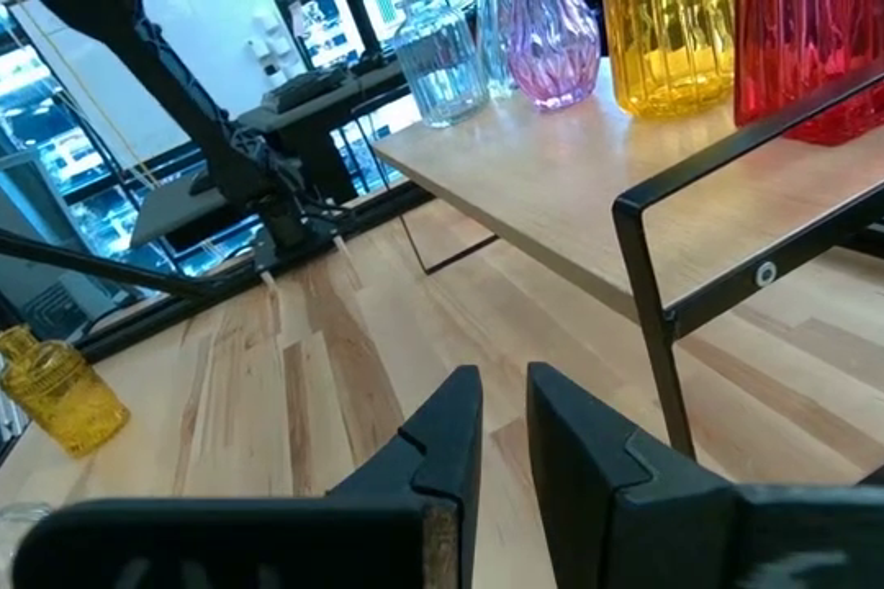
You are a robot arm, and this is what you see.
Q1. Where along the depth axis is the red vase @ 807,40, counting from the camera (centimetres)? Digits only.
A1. 18.7

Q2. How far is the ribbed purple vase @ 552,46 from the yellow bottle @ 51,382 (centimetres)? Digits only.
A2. 51.0

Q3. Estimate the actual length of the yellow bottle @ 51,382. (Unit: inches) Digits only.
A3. 5.1

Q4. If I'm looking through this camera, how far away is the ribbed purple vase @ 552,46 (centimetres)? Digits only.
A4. 34.2

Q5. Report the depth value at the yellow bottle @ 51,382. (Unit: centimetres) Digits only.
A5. 47.7

